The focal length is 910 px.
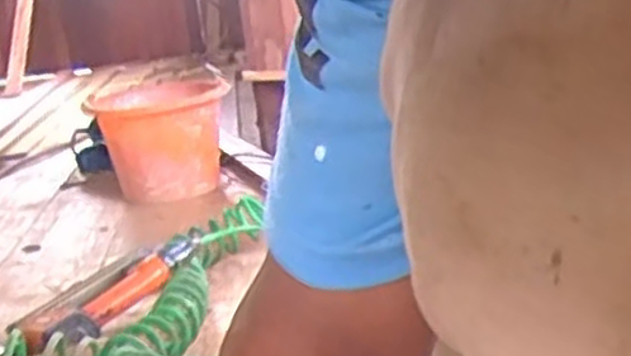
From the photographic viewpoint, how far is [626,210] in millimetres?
156

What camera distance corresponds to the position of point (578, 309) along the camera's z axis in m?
0.17

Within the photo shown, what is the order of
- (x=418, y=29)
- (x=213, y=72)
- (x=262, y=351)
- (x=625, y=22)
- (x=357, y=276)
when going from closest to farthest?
(x=625, y=22)
(x=418, y=29)
(x=357, y=276)
(x=262, y=351)
(x=213, y=72)

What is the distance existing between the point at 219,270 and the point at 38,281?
259 mm

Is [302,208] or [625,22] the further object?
[302,208]

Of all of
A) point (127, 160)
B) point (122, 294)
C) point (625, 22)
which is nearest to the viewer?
point (625, 22)

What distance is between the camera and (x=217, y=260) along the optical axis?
124.1cm

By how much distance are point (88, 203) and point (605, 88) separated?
62.01 inches

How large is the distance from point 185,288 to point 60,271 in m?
0.30

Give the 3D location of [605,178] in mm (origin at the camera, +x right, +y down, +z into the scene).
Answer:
(49, 0, 156)

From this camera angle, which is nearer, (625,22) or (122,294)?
(625,22)

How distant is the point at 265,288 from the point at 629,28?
214 mm

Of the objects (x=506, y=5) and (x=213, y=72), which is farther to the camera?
(x=213, y=72)

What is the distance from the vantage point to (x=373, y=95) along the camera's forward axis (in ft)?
0.88

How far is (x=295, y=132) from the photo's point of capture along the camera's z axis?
302 millimetres

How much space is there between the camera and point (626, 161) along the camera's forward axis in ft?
0.51

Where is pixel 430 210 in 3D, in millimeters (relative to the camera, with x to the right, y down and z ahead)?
(23, 7, 186)

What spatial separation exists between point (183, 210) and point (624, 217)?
4.517ft

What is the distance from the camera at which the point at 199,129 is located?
161.5 cm

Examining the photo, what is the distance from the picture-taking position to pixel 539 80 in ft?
0.53

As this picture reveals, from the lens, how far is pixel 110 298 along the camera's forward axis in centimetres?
103.3

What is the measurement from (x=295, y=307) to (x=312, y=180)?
0.184 ft

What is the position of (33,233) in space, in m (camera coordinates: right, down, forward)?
(-0.474, 0.093, 1.510)
